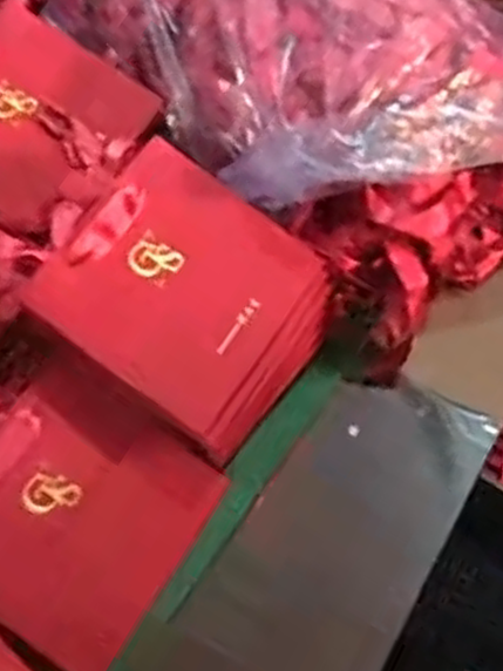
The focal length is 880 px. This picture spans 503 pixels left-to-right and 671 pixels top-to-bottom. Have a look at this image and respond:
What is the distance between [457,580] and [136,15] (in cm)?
48.5

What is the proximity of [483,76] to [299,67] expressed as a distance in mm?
126

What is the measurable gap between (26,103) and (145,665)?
378mm

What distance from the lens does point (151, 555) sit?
1.847 ft

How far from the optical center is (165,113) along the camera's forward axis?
25.39 inches

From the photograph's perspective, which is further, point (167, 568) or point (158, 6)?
point (158, 6)

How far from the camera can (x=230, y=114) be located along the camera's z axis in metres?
0.602

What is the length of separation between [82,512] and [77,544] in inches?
0.74

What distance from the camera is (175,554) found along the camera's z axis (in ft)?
1.858

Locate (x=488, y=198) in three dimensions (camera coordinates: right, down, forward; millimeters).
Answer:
(169, -98, 614)

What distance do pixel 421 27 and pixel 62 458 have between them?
1.209ft

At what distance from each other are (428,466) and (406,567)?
0.066 meters

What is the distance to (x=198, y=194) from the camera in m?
0.558

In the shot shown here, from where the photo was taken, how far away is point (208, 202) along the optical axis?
558 mm

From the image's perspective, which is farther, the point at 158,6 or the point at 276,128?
the point at 158,6

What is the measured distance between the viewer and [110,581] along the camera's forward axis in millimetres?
554

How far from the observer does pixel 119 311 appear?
1.789 ft

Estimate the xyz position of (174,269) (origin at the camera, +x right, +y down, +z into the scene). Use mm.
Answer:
(-48, -42, 551)

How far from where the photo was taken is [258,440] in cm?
58.7

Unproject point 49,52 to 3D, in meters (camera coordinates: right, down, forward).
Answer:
(-0.154, -0.216, 0.650)
